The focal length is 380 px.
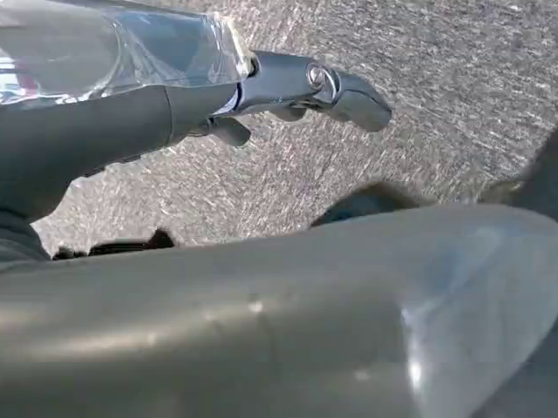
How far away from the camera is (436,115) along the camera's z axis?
20.8 cm

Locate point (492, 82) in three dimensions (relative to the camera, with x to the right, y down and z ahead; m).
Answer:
(0.112, -0.067, 0.192)

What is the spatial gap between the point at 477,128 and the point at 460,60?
3.8cm

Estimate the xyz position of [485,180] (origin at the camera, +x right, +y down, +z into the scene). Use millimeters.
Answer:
(111, -15, 197)

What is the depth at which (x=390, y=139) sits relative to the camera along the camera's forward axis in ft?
0.732

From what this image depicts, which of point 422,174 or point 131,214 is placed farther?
point 131,214

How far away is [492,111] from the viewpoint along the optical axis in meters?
0.193

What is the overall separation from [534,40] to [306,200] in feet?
0.504

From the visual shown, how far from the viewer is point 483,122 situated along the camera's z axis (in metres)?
0.195

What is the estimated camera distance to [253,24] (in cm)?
27.3

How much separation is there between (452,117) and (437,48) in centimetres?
4.0

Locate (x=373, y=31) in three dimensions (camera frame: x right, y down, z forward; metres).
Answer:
(0.057, -0.106, 0.223)

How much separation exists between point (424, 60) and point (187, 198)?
207 millimetres

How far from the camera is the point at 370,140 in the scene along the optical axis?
0.752 ft

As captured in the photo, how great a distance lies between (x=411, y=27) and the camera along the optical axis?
211mm

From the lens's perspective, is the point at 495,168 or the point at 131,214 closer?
the point at 495,168

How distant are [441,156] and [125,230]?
287 mm

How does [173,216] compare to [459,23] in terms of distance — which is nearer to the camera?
[459,23]

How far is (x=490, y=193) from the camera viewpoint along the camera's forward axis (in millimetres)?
191

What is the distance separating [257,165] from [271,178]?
0.053 feet

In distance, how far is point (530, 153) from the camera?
0.185 meters
